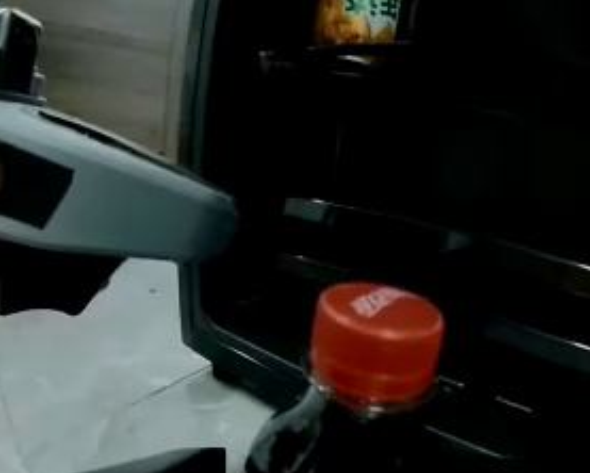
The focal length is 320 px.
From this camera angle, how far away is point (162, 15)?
0.748m

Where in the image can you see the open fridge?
(571, 116)

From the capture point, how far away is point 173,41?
789 mm

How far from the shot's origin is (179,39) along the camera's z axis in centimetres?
80.4

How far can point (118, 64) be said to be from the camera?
0.690 m

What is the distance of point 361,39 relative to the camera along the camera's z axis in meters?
0.220

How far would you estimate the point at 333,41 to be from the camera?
0.229 meters
